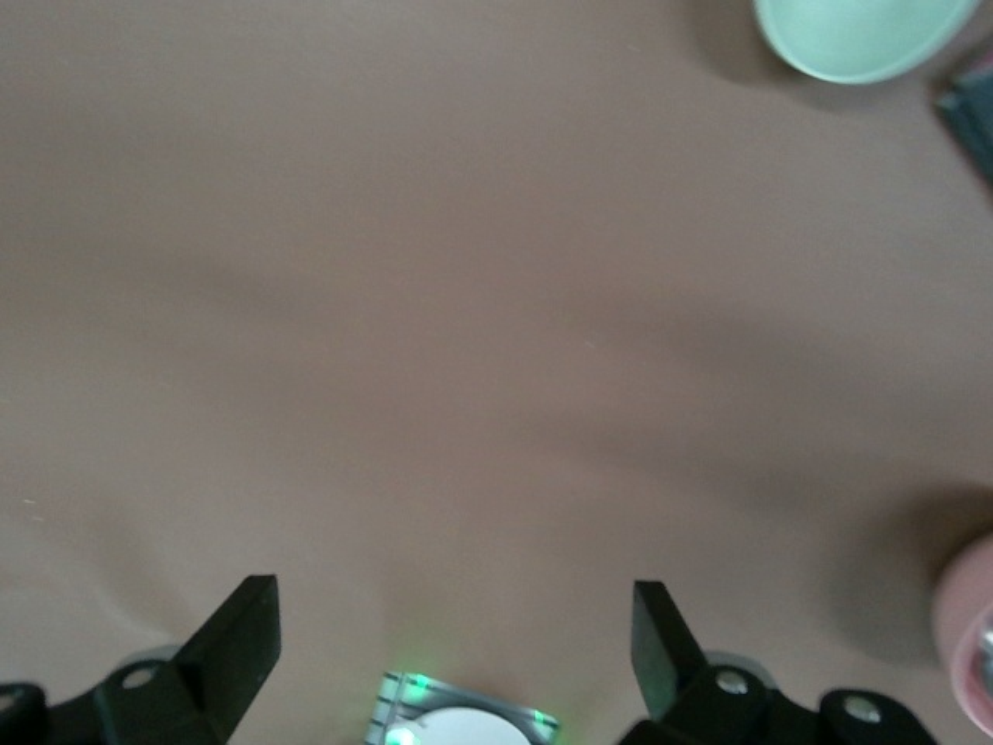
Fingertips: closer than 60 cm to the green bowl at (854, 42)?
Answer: yes
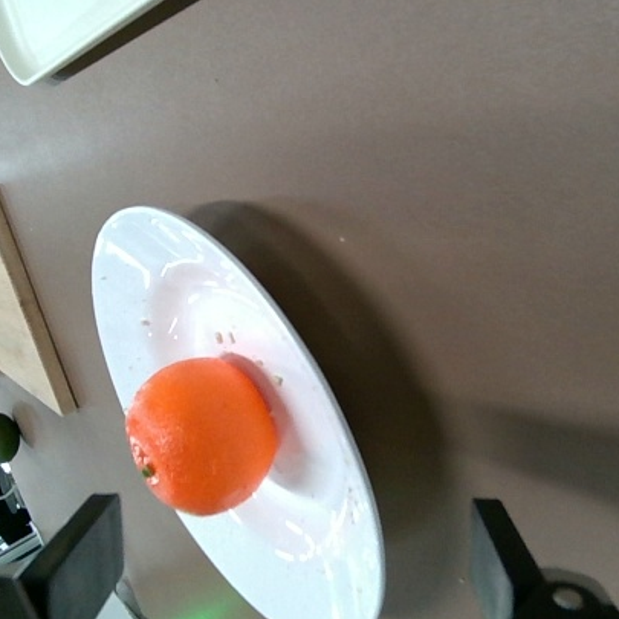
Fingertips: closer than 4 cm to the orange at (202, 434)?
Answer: no
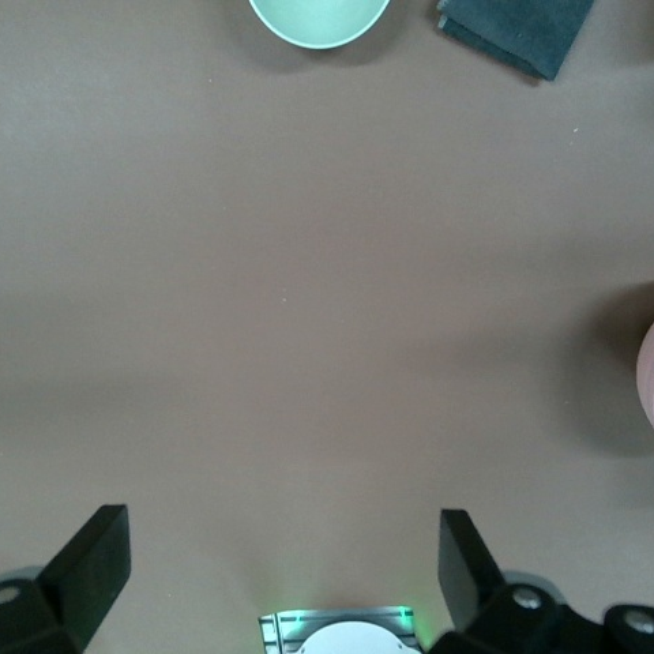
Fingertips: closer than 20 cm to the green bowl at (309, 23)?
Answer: no
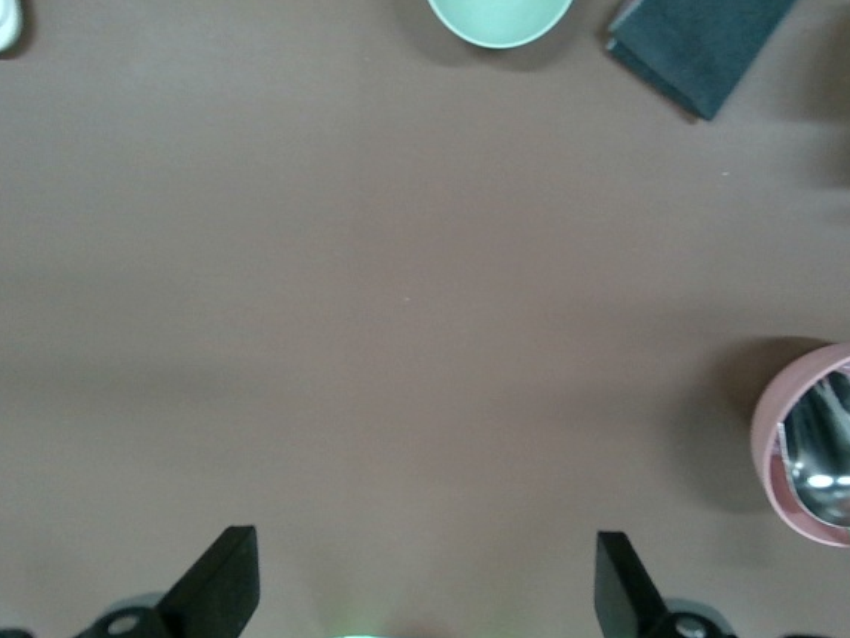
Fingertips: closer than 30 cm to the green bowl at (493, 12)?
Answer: no
